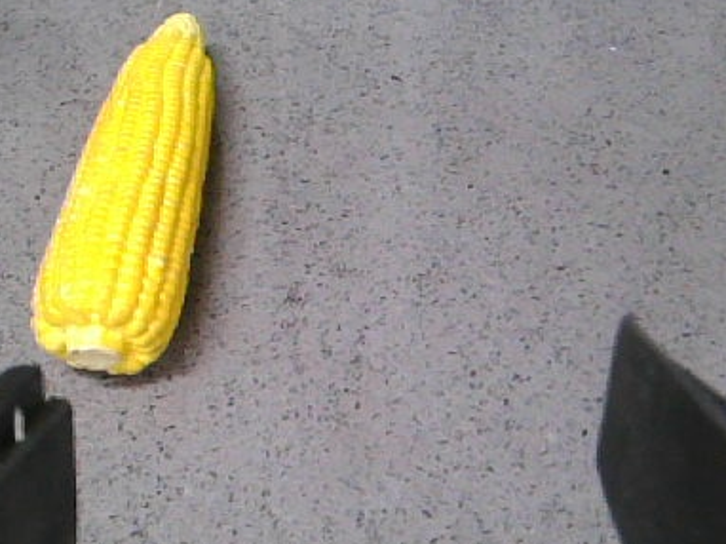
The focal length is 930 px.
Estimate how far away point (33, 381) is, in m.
0.108
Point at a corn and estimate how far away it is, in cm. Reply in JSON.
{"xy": [114, 267], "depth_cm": 31.5}
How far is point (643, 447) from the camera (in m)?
0.103
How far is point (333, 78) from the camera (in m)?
0.448
